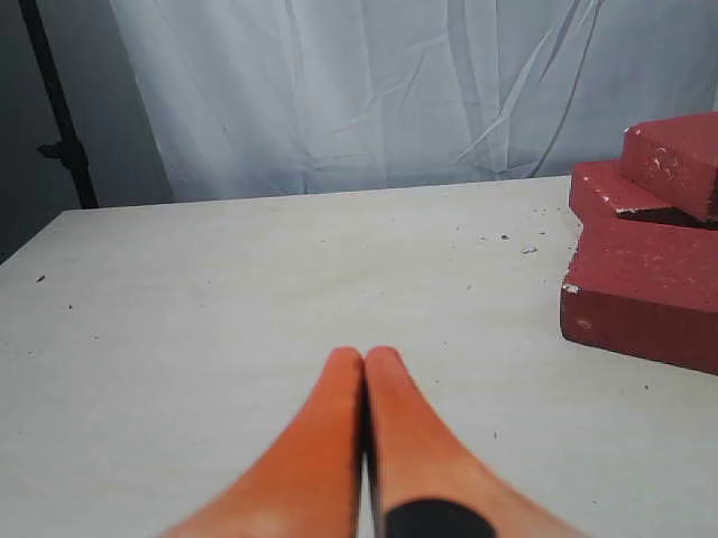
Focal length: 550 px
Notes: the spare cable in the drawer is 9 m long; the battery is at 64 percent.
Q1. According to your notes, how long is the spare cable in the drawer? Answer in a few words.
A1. 9 m long

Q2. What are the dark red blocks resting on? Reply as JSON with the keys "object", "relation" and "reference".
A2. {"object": "dark red blocks", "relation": "on", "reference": "pale tabletop"}

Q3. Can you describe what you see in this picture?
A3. Two orange gripper fingers reach over a pale tabletop with a few dark specks, with dark red blocks stacked on the right and a whitish sheet and a black pole behind the table.

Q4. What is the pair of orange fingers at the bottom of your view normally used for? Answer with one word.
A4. Gripping

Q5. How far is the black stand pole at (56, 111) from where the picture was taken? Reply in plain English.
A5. Looks like 28.7 inches.

